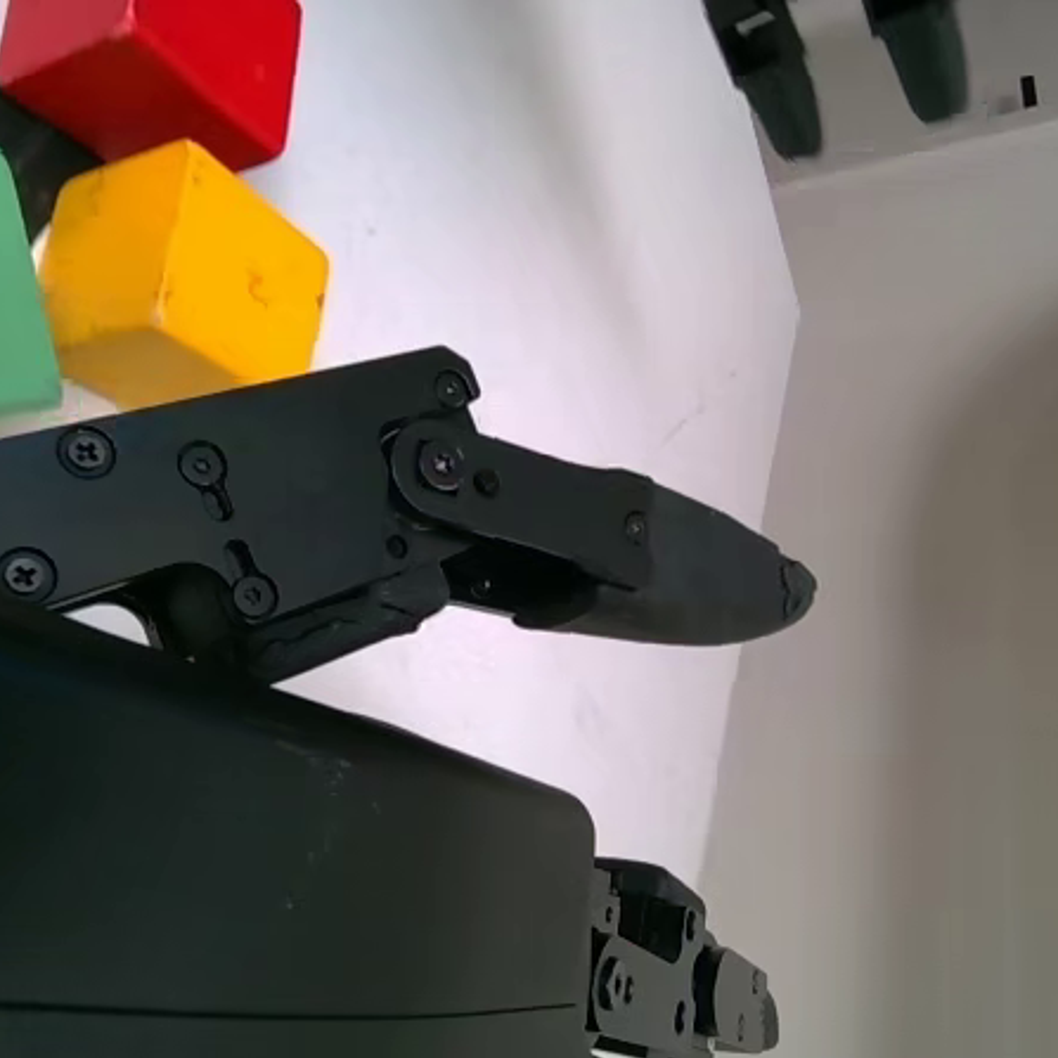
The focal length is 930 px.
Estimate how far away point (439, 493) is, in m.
0.093
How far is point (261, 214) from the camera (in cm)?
22.8
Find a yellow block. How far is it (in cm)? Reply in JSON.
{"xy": [181, 289], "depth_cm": 20.6}
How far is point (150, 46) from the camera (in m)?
0.199
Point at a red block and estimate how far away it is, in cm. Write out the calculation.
Pixel: (128, 76)
Edges: (1, 84), (292, 84)
Apparent size = 292 − 1 = 291 px
True size ≈ 6.7 cm
Distance = focal length × true size / apparent size = 930 × 6.7 / 291 = 21.4 cm
